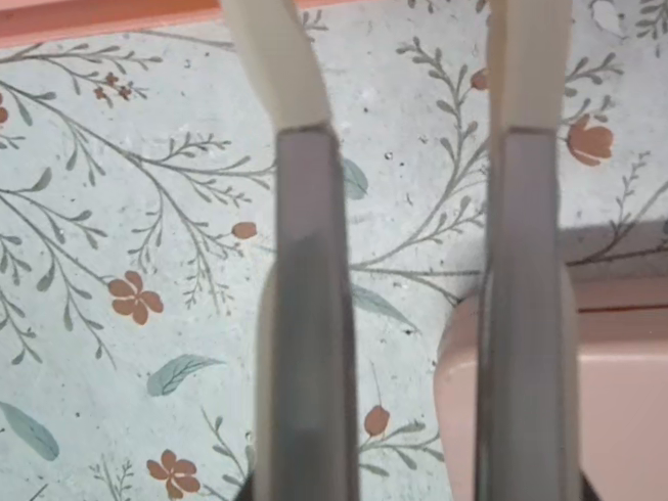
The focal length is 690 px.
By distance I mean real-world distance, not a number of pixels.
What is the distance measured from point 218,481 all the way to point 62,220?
0.324ft

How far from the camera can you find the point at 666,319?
0.165 m

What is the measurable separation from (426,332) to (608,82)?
8.9cm

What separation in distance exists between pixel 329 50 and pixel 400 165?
36 mm

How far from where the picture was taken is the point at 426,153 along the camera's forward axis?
19.1cm

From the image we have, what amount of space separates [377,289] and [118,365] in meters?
0.099

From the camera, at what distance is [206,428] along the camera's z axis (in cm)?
25.5

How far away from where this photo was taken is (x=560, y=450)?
2.70 inches

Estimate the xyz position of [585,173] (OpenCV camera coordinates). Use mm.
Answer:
(68, -19, 178)

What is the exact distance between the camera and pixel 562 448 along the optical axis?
69 mm

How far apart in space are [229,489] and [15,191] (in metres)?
0.119

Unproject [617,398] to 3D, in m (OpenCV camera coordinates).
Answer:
(0.069, 0.032, 0.167)

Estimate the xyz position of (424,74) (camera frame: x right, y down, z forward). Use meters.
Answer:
(0.025, -0.045, 0.182)

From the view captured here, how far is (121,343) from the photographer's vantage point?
0.252m

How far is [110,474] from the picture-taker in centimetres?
27.8

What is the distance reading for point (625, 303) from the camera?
17.6 centimetres

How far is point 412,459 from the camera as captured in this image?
0.234 m
